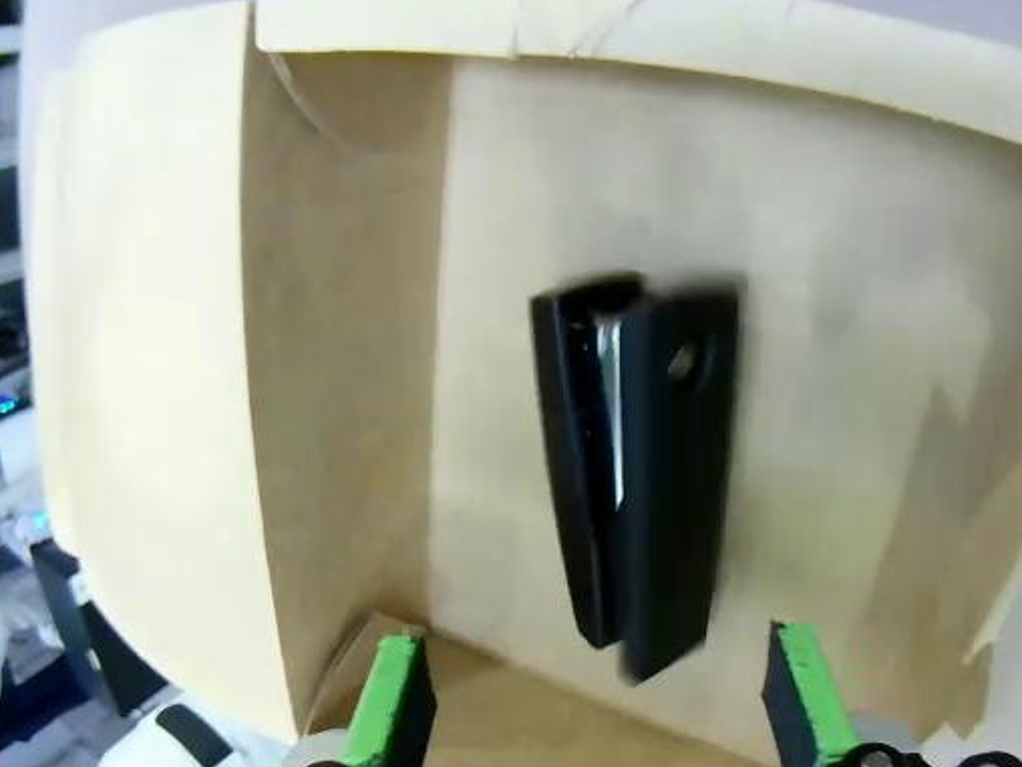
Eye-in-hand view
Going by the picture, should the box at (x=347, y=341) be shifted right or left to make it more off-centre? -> left
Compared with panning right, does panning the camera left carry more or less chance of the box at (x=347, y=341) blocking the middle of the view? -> more
